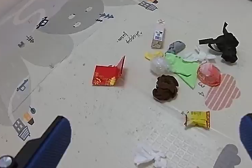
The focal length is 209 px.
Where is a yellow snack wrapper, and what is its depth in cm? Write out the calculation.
Position in the image: (198, 119)
Endpoints: (185, 120), (210, 120)
Size in pixels = 210 - 185 = 25 px
Real size ≈ 7.7 cm
Distance = focal length × real size / size in pixels = 209 × 7.7 / 25 = 64.4 cm
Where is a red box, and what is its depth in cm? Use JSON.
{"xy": [110, 73], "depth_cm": 76.8}
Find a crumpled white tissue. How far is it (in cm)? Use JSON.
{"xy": [154, 158], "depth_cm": 56.2}
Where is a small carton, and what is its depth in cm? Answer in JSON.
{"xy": [158, 37], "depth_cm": 81.6}
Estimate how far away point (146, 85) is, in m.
0.73
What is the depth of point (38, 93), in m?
0.74
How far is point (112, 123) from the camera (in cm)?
65.4
